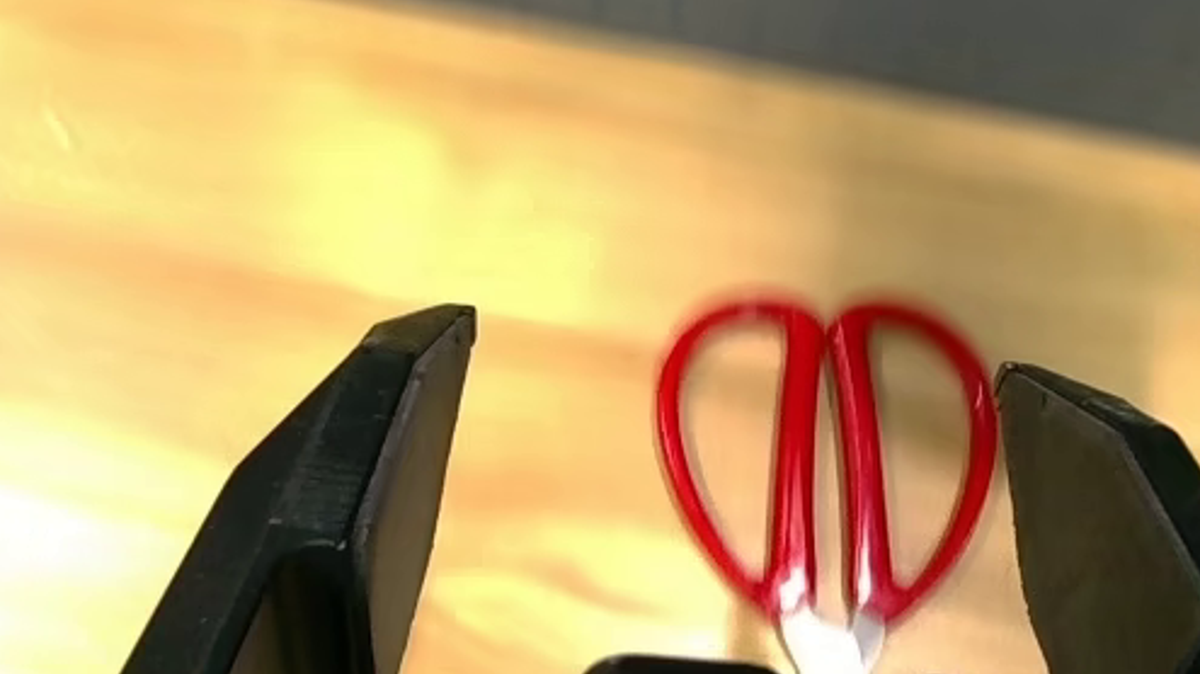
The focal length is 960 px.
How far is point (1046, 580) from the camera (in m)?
0.108
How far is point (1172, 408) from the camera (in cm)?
24.0
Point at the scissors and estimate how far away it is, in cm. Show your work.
Position in the image: (830, 655)
Endpoints: (677, 501), (983, 501)
Size in the image = 983 - 677 = 306 px
Physical size ~ 7.3 cm
Depth = focal length * physical size / size in the image = 960 * 7.3 / 306 = 22.9 cm
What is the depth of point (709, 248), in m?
0.264
